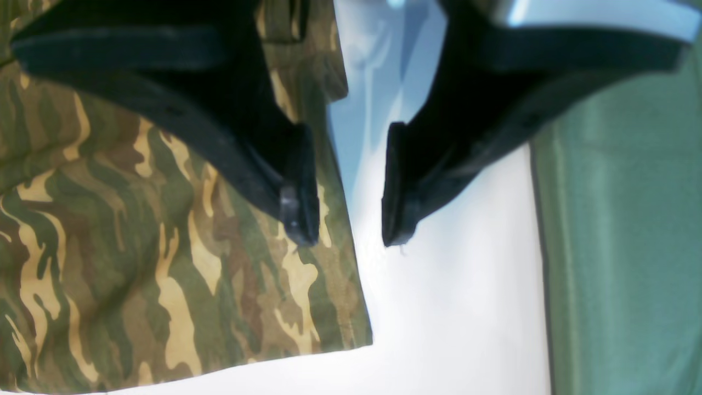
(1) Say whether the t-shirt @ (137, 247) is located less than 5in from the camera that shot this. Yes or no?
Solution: no
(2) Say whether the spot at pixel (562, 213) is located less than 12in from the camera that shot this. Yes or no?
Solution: yes
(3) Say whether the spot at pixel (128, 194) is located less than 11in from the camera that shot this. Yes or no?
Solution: yes
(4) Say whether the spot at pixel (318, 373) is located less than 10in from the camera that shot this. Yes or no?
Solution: yes
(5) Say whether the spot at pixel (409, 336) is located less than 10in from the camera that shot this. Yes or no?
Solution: yes
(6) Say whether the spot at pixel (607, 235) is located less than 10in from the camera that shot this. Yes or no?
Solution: yes
